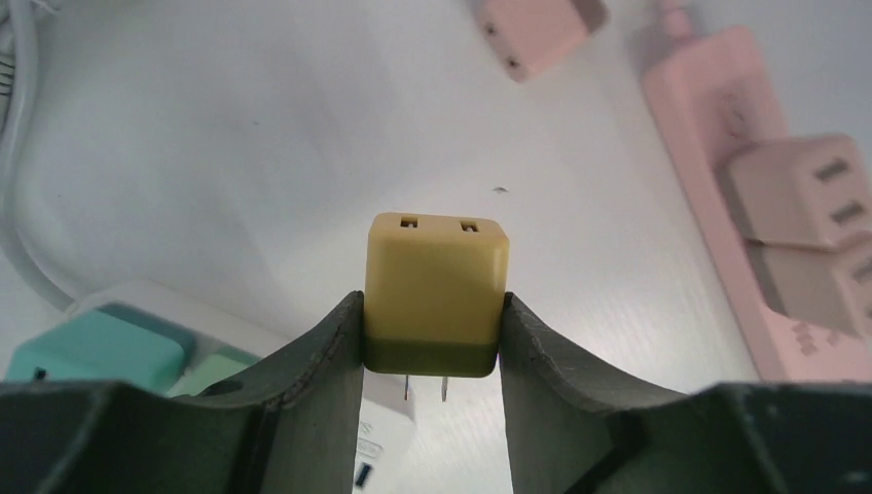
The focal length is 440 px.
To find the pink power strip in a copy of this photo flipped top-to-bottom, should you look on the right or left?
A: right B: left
A
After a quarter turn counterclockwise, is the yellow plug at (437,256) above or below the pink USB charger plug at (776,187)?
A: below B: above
A
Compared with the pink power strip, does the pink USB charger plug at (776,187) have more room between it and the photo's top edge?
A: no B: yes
B
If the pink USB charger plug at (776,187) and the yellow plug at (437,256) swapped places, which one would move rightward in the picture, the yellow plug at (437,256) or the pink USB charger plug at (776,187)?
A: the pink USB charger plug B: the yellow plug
B
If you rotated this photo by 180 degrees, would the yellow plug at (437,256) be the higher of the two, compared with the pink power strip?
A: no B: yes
B
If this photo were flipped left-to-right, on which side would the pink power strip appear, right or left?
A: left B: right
A
